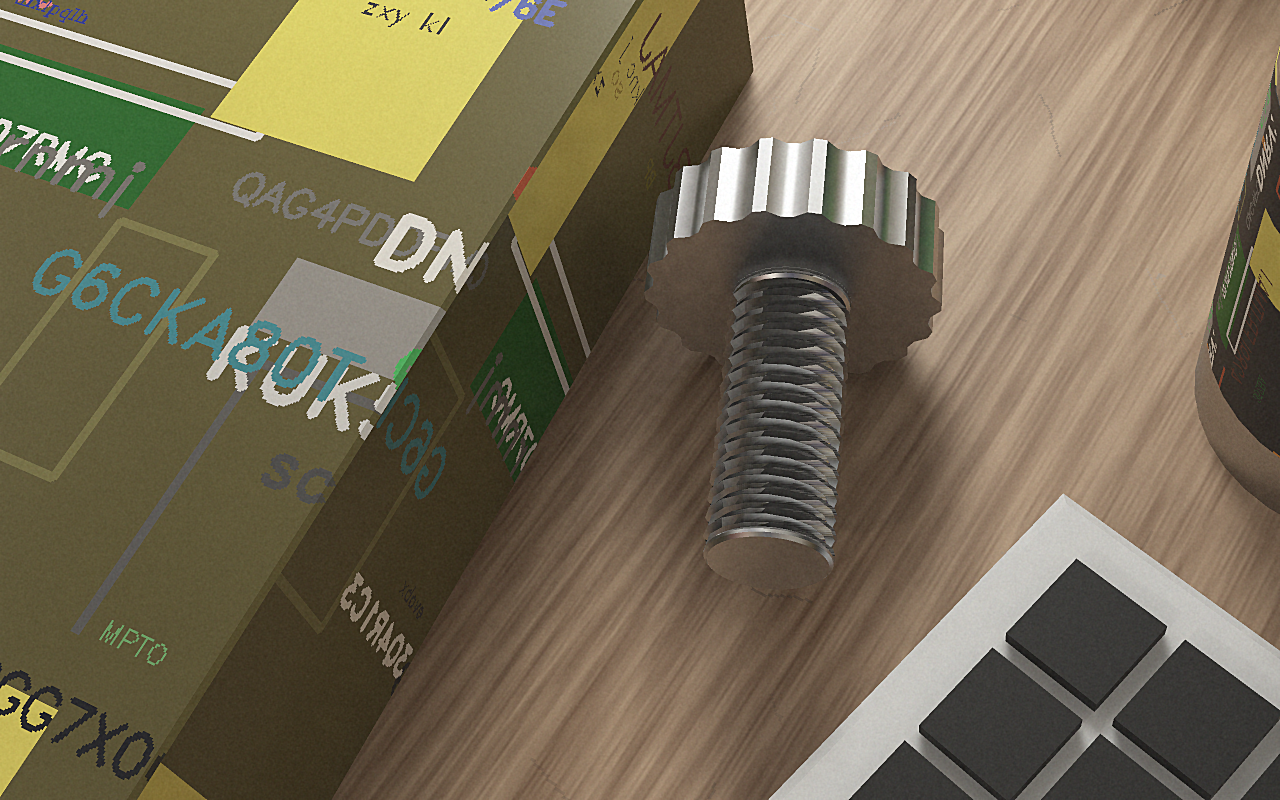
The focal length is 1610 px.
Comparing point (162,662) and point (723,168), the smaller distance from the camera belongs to point (162,662).
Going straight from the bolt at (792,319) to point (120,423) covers 10.2 centimeters.
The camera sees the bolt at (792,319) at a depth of 24.9 centimeters.
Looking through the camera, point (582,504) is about 27.4 centimeters away.
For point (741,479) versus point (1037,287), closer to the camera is point (741,479).
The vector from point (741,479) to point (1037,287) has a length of 7.9 centimeters.
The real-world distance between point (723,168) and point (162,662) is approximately 11.0 centimeters.
